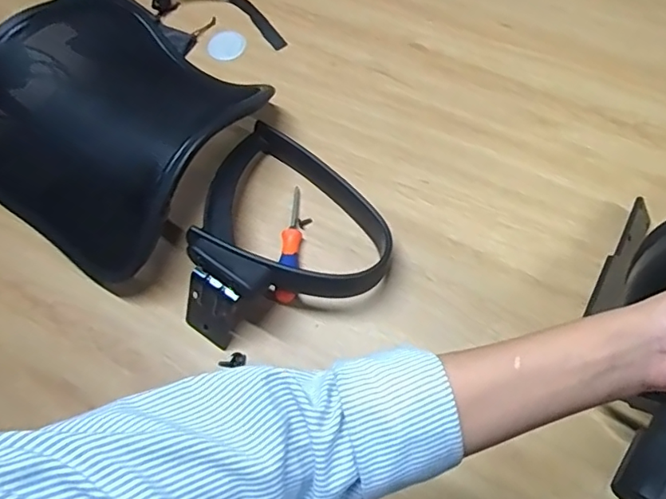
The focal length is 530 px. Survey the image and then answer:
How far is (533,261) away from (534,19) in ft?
1.60

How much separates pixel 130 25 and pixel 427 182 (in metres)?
0.58

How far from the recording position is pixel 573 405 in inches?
13.07

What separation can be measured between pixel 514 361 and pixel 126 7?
0.90 metres

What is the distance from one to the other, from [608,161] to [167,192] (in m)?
0.65

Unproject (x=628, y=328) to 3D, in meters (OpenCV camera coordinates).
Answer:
(0.183, 0.049, 0.320)

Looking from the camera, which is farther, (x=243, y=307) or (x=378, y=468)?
(x=243, y=307)

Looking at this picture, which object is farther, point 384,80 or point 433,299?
point 384,80

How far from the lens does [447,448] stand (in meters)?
0.34

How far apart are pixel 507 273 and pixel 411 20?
20.32 inches

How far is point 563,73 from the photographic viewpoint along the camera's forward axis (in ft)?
2.90

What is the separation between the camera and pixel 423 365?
360 mm

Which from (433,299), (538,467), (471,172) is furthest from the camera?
(471,172)

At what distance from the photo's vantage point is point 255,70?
94.8 centimetres

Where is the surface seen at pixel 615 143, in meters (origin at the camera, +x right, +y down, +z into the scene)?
(0.446, -0.167, 0.819)

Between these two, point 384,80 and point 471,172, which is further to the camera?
point 384,80

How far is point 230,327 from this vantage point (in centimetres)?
76.0

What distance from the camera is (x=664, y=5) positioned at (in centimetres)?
95.2

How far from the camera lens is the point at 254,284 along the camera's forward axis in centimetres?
68.0

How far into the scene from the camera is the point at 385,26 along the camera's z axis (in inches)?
38.33

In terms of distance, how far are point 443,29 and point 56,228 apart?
29.94 inches

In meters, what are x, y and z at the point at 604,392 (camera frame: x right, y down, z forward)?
(0.171, 0.090, 0.326)

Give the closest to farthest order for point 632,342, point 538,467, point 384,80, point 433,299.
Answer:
point 632,342
point 538,467
point 433,299
point 384,80
